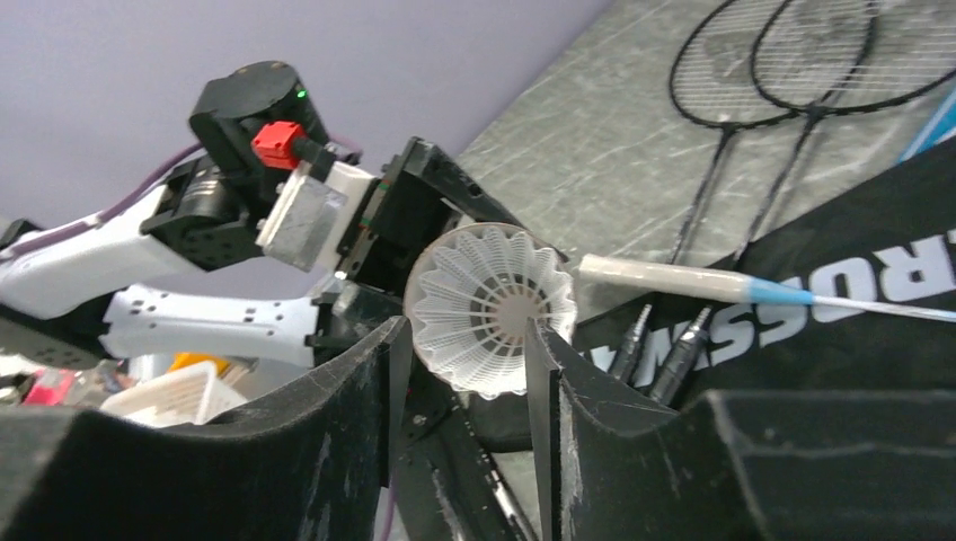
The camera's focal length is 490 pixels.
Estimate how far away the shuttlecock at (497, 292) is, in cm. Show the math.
Physical span ≈ 6.5 cm
Edges: (432, 372), (540, 242)
Span in pixels = √((540 − 432)² + (372 − 242)²) = 169 px
Depth = focal length × physical span ÷ span in pixels = 490 × 6.5 ÷ 169 = 18.8 cm
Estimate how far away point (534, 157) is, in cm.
69.1
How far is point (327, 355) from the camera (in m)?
0.502
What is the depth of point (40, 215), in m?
0.609
